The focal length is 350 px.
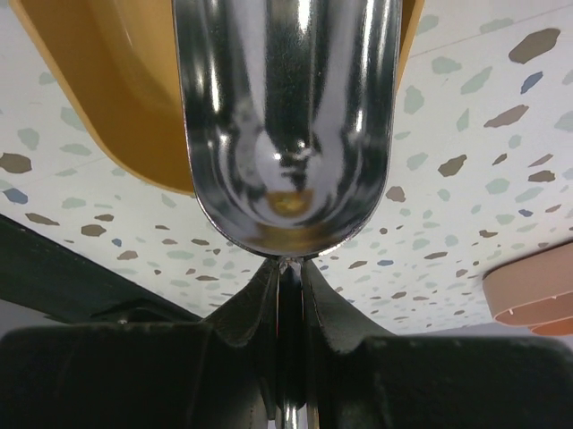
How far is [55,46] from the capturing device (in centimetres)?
9.4

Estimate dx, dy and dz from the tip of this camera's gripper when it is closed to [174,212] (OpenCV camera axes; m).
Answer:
(-0.078, -0.023, 0.085)

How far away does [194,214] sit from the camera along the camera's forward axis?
0.239 metres

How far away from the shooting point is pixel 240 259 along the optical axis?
0.982ft

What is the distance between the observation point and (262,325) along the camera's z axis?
76 mm

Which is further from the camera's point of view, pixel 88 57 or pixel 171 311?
pixel 171 311

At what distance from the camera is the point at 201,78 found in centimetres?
10.9

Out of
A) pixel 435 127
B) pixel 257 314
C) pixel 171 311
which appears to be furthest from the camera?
pixel 171 311

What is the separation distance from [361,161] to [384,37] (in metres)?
0.038

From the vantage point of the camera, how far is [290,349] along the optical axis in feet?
0.327

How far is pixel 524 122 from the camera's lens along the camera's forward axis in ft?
0.616

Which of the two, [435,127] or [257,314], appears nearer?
[257,314]

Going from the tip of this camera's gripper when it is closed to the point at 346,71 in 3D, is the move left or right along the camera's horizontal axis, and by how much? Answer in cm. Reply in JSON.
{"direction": "right", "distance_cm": 1.8}

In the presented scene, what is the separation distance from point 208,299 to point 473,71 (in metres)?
0.313

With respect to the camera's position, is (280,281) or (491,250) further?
(491,250)

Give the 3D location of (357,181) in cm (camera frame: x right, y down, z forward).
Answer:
(2.2, -1.3, 12.1)

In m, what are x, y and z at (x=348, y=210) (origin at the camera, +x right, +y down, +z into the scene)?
(0.019, -0.003, 0.122)

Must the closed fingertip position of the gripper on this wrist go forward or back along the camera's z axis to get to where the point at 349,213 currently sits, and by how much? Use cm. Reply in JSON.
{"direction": "back", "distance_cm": 2.7}

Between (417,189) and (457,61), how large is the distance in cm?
9.3

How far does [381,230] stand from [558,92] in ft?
0.456

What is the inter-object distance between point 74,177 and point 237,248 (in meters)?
0.125

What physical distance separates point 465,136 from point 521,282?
20.6 cm

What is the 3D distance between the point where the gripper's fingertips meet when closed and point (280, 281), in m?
0.039

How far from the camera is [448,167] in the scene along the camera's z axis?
0.215 metres

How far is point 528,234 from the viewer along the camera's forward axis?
297 mm

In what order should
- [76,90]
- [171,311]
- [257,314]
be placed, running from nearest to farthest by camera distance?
[257,314]
[76,90]
[171,311]

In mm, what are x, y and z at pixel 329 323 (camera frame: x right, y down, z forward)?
(8, 23, 76)
